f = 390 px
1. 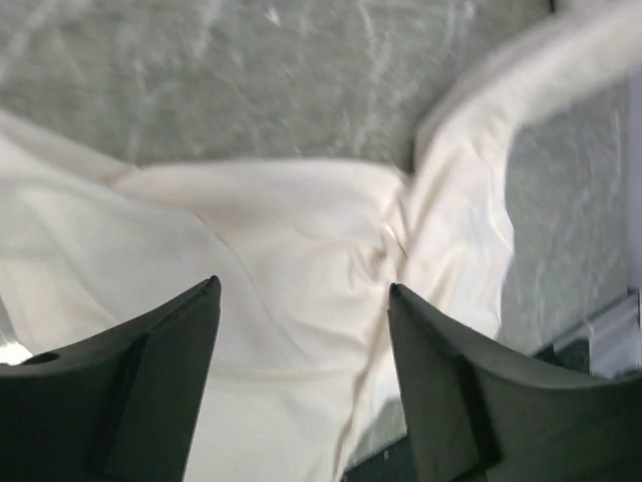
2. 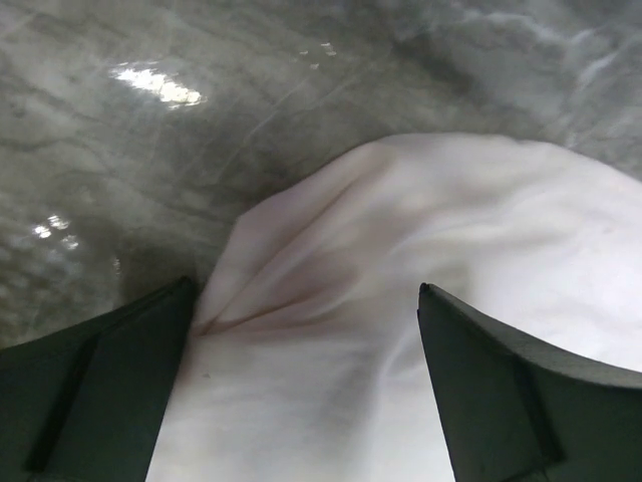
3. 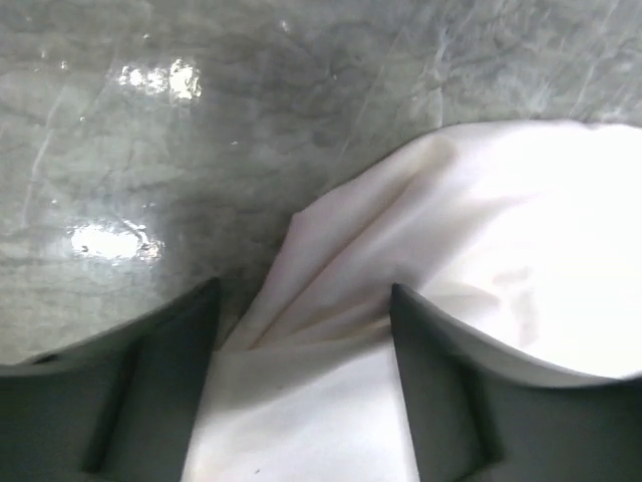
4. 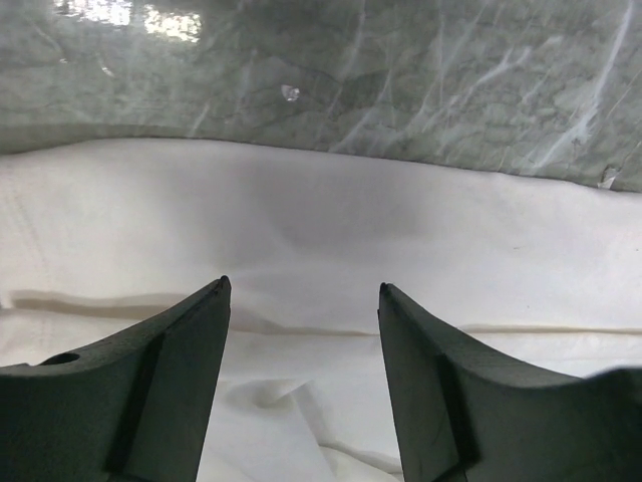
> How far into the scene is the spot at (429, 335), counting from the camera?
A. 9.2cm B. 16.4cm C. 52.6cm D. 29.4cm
A. 9.2cm
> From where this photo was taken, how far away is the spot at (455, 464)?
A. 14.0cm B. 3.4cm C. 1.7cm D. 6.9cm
D. 6.9cm
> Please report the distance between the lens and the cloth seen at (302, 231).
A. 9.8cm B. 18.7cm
B. 18.7cm
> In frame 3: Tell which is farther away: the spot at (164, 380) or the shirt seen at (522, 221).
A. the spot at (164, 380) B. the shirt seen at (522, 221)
B. the shirt seen at (522, 221)
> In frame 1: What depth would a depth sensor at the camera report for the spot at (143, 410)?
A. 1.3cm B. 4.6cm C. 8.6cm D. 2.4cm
C. 8.6cm
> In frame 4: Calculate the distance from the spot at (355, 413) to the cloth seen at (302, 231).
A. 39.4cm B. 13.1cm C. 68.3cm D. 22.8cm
B. 13.1cm
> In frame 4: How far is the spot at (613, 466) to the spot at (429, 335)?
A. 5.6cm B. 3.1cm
A. 5.6cm
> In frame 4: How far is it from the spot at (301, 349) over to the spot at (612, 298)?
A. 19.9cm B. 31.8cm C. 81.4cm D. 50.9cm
A. 19.9cm
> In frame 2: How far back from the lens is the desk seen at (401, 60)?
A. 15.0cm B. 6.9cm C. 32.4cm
A. 15.0cm
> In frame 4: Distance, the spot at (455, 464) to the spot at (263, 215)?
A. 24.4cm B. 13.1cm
B. 13.1cm
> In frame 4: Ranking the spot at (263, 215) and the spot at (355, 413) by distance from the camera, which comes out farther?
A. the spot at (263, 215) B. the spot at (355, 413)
B. the spot at (355, 413)
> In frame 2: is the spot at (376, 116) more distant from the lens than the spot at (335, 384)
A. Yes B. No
B. No
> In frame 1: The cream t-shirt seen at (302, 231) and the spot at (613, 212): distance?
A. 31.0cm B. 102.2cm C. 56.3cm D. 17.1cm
C. 56.3cm
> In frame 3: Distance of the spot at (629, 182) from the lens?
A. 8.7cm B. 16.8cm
B. 16.8cm
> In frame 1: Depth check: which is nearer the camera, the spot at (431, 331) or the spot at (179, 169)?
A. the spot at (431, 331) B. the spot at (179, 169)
A. the spot at (431, 331)
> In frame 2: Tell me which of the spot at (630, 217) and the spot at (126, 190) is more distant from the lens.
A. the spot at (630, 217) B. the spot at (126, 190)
A. the spot at (630, 217)
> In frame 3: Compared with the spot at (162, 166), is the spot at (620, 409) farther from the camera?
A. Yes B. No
B. No
